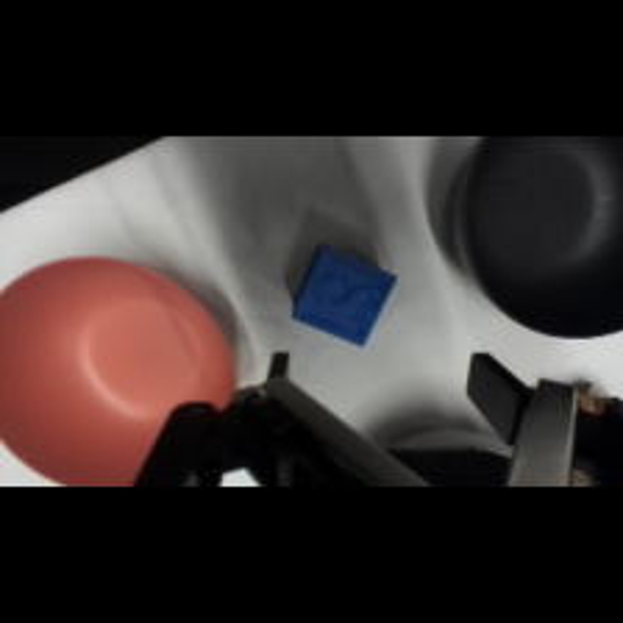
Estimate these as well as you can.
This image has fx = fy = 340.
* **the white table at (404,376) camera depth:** 29.0 centimeters.
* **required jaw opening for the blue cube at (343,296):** 5.7 centimeters.
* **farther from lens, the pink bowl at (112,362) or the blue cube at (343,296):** The pink bowl.
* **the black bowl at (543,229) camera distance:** 26.6 centimeters.
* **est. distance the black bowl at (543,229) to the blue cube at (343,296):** 17.5 centimeters.
